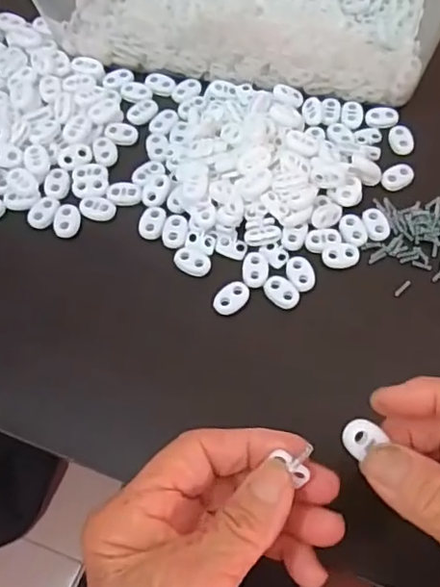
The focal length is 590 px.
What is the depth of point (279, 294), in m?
0.344
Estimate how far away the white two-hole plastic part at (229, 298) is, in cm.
34.2
